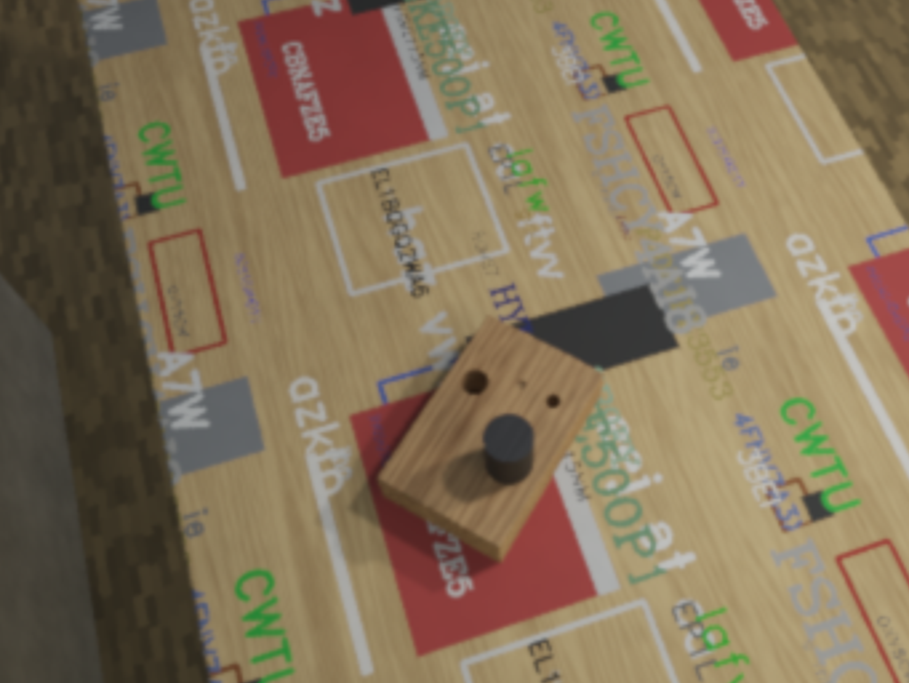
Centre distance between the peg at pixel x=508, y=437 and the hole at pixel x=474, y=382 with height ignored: 6.1 cm
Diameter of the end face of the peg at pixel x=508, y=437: 3.1 cm
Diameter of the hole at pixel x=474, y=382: 1.9 cm
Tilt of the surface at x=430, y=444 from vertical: 90 degrees
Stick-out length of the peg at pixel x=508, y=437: 4.2 cm
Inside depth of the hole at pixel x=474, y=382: 3.3 cm
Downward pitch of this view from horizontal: 62 degrees
